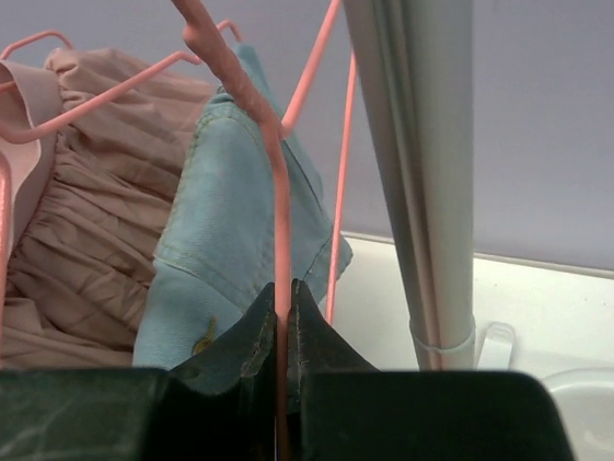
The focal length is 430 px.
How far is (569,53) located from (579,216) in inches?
7.99

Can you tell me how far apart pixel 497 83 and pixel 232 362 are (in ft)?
1.361

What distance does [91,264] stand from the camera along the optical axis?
0.286 meters

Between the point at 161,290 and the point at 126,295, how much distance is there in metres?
0.091

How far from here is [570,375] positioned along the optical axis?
0.328m

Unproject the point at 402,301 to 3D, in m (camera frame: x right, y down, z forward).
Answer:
(0.121, 0.091, 0.553)

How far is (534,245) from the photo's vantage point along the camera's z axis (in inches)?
21.58

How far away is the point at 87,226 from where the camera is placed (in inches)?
11.10

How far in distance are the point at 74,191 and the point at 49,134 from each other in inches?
1.54

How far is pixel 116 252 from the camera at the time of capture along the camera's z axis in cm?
29.9

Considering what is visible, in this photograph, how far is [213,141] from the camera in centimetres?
27.3

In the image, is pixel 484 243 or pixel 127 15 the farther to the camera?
pixel 484 243

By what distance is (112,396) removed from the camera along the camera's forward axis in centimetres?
3.2

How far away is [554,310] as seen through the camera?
0.508 m

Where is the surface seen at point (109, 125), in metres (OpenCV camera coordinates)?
(-0.138, -0.073, 0.300)

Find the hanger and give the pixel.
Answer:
[282, 211]

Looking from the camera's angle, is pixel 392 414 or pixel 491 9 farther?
pixel 491 9

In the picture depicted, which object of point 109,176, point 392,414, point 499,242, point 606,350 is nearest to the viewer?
point 392,414
